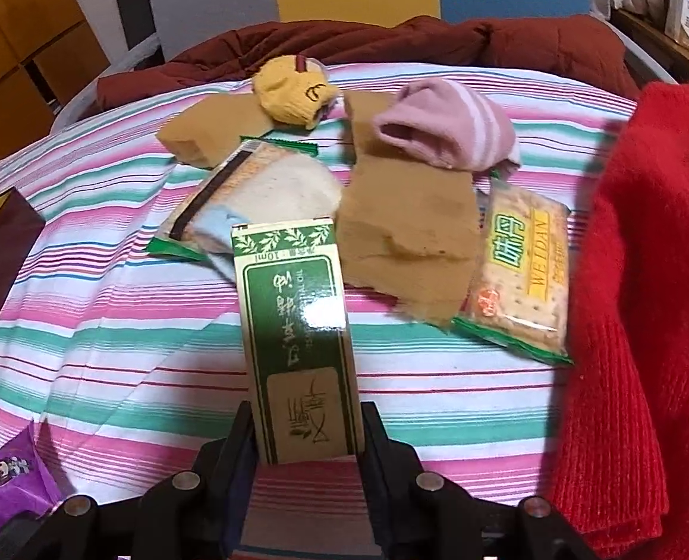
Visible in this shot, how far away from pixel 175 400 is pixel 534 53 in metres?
0.43

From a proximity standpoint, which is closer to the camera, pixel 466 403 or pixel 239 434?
pixel 239 434

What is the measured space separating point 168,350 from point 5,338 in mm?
174

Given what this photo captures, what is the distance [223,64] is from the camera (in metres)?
0.53

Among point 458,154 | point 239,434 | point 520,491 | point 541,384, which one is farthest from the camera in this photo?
point 458,154

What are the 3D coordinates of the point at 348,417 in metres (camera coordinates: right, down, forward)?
(0.002, 0.037, 0.095)

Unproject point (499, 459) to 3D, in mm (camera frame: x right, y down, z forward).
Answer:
(65, 70, 126)

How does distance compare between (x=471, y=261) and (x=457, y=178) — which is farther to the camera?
(x=457, y=178)

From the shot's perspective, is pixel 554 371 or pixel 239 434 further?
pixel 554 371

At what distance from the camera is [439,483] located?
73 millimetres

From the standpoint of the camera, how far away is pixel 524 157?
232mm

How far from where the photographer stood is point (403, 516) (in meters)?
0.07

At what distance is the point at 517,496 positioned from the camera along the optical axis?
0.377 feet

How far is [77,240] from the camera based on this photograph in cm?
23.4

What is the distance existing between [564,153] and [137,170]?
35.8 centimetres

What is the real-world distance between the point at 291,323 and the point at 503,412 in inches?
4.00

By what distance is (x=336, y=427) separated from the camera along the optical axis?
94 millimetres

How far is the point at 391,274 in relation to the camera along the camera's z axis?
152mm

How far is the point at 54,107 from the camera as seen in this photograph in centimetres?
87.9

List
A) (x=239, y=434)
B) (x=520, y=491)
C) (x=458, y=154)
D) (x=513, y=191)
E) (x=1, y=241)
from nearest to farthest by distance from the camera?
(x=239, y=434)
(x=520, y=491)
(x=458, y=154)
(x=513, y=191)
(x=1, y=241)

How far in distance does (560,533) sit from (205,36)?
1097 millimetres

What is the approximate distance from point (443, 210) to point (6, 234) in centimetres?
35.1

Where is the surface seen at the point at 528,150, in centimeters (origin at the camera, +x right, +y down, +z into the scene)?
(13.9, -9.8, 23.6)
